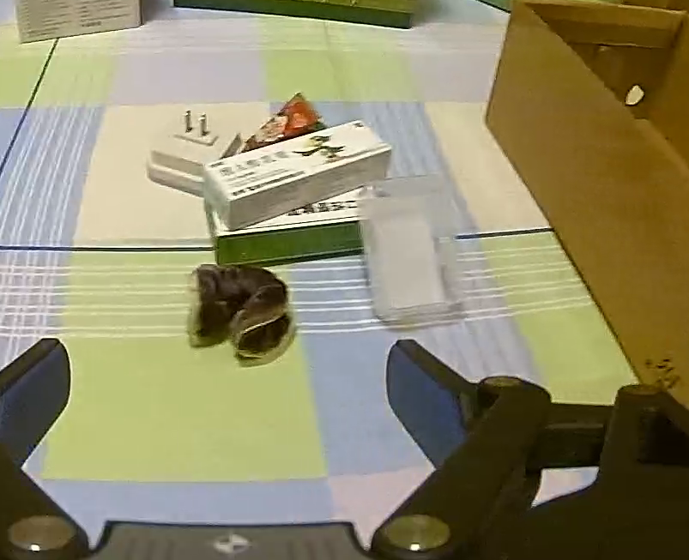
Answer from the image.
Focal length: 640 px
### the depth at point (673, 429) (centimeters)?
about 8.8 cm

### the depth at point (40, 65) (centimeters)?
about 54.4 cm

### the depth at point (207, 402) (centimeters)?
about 34.5 cm

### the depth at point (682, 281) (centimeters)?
about 34.5 cm

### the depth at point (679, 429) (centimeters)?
about 8.6 cm

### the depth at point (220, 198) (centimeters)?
about 38.5 cm

